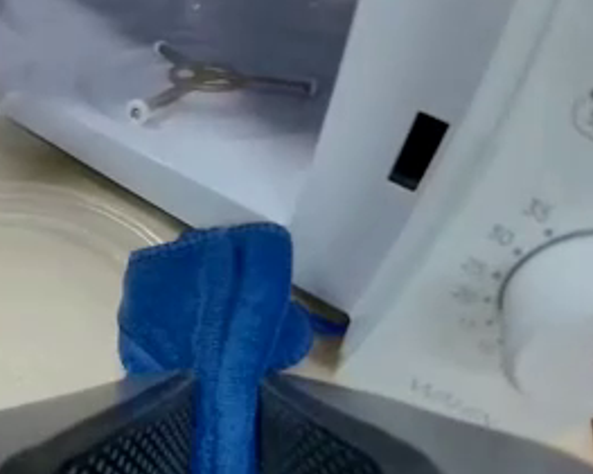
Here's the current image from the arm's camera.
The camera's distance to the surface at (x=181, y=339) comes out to 0.115 metres.
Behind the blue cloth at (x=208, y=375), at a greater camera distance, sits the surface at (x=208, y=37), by 0.240 metres.
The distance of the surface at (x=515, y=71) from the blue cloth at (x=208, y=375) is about 0.125 metres.
